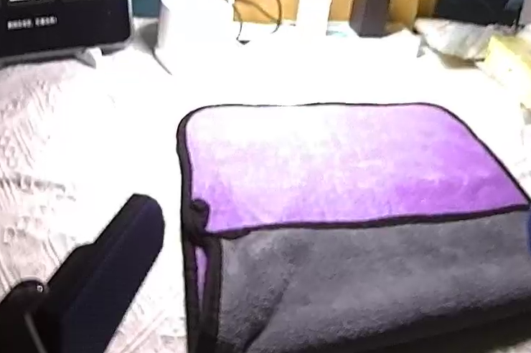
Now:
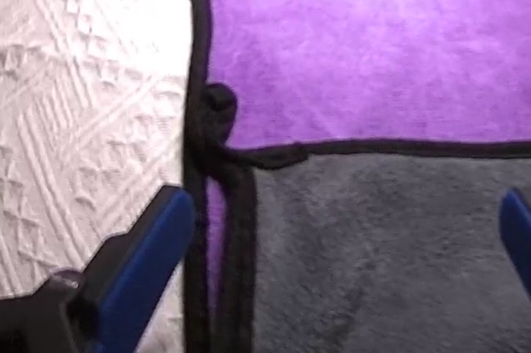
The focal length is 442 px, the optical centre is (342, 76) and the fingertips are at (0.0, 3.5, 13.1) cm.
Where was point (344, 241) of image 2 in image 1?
[268, 266]
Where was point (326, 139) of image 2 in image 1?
[261, 224]
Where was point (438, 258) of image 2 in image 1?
[329, 279]
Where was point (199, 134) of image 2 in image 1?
[189, 224]
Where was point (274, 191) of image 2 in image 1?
[232, 248]
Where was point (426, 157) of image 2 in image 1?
[322, 229]
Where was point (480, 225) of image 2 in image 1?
[357, 263]
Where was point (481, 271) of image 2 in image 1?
[357, 285]
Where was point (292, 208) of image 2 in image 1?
[241, 254]
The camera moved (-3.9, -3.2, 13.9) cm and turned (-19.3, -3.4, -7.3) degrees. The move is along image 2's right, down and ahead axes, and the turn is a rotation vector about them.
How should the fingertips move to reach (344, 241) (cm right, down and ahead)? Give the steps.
Same point in image 1: (268, 266)
Lens distortion: too large to triangulate
Estimated depth ~ 14.0 cm
Right of the camera ~ 0.1 cm
Down from the camera ~ 5.5 cm
Offset = (right, down, depth) - fingertips = (0.1, 5.5, 14.0) - (0.0, 3.5, 13.1) = (0.1, 2.0, 0.9) cm
Is that point where the fingertips would close? no
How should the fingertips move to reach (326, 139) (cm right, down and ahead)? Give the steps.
Same point in image 1: (261, 224)
Lens distortion: too large to triangulate
Estimated depth ~ 18.3 cm
Right of the camera = (x - centre x) * depth / focal length = (326 - 342) * 18.3 / 442 = -0.7 cm
Down from the camera = (y - centre y) * depth / focal length = (139 - 76) * 18.3 / 442 = 2.6 cm
Offset = (right, down, depth) - fingertips = (-0.7, 2.6, 18.3) - (0.0, 3.5, 13.1) = (-0.7, -0.9, 5.2) cm
Is that point where the fingertips would close? no
